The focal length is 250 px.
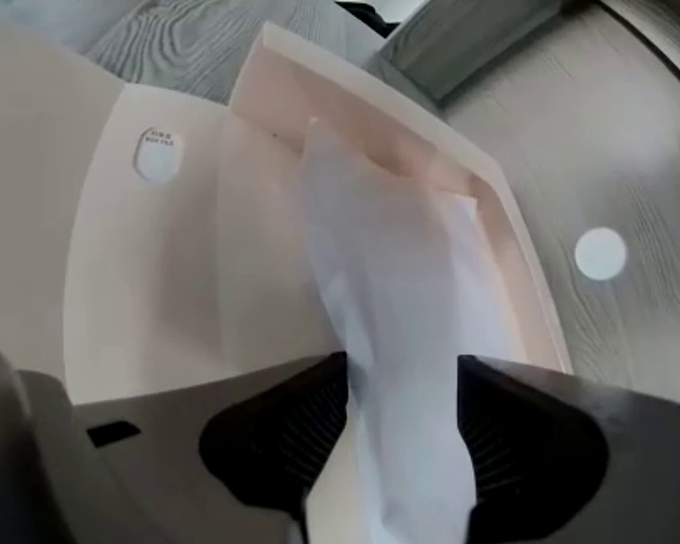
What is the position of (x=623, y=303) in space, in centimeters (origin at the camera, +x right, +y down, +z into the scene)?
(24.6, 4.2, 14.0)

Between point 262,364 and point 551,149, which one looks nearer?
point 262,364

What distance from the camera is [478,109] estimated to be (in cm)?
27.4

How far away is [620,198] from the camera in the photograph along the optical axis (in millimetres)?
137

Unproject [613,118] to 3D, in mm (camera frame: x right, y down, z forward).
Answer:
(267, -147, 128)

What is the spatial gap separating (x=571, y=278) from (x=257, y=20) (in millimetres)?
380

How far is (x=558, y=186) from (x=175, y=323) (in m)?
0.326

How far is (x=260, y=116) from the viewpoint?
12.3 cm

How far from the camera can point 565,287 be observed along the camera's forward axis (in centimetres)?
19.0

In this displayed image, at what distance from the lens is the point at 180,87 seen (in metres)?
0.114

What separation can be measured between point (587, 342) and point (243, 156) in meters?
0.315

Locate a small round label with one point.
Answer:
(158, 156)

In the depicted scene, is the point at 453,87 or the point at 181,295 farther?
the point at 453,87

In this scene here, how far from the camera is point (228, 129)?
124mm

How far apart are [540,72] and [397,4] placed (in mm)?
585

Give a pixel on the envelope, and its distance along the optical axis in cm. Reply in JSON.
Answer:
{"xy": [195, 285], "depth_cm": 10.8}

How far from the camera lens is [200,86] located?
0.121 m

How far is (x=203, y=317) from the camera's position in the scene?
10.7 centimetres

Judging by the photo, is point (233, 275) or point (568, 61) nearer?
point (233, 275)
